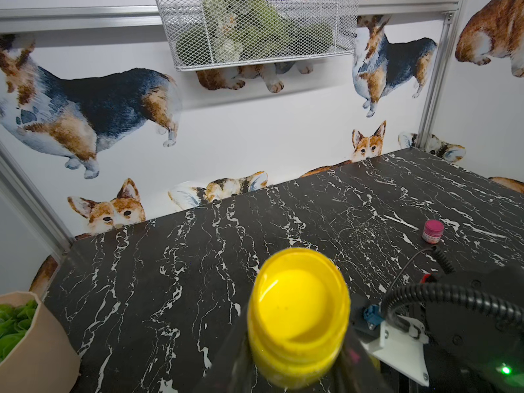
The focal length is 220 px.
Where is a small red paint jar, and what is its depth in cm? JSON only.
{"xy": [434, 227], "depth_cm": 45.3}
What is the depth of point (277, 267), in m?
0.072
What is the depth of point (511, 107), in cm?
61.9
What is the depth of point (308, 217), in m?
0.550
